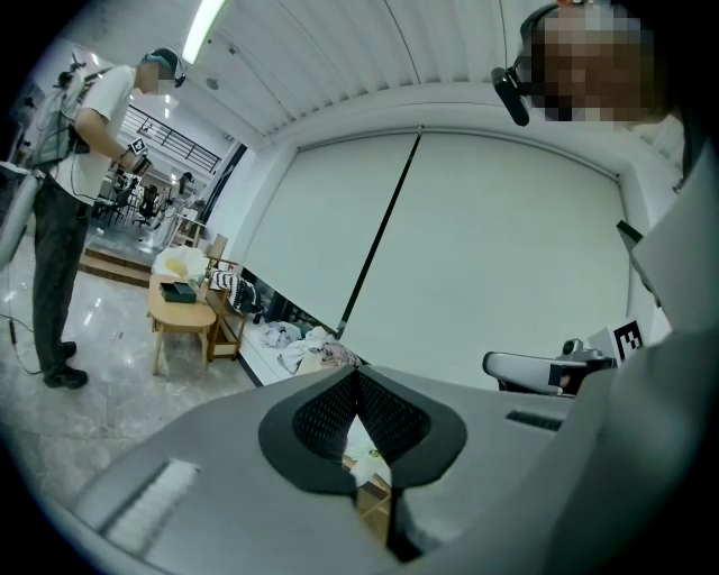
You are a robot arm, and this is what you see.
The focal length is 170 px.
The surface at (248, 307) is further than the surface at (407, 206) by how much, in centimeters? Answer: 16.8 cm
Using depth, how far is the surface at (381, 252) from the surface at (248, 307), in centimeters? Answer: 116.8 cm
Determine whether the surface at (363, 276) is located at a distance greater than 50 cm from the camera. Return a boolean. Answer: true
